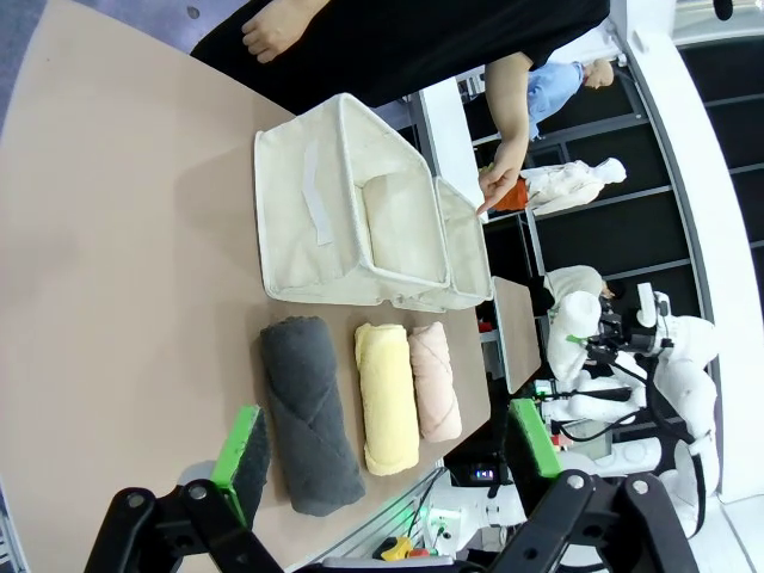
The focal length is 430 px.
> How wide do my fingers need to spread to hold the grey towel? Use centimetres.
7.5
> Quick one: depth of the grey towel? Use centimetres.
41.9
